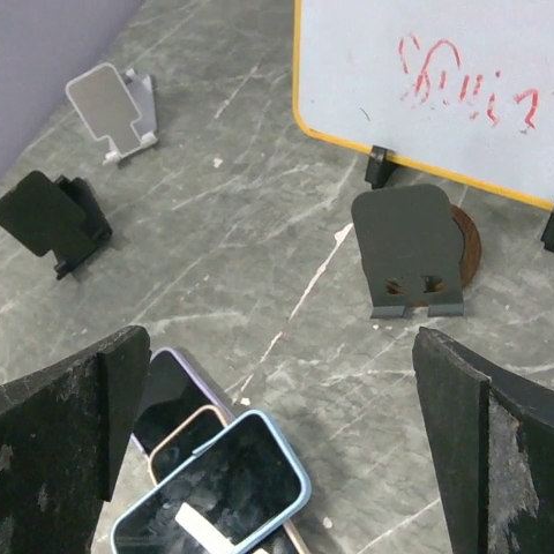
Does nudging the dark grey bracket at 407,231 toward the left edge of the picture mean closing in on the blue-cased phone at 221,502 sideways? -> Yes.
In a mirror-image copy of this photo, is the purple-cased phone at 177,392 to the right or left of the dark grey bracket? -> Right.
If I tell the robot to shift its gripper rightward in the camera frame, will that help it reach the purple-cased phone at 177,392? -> No.
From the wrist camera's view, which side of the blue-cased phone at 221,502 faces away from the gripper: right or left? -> Left.
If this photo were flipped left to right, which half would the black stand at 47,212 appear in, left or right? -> Right.
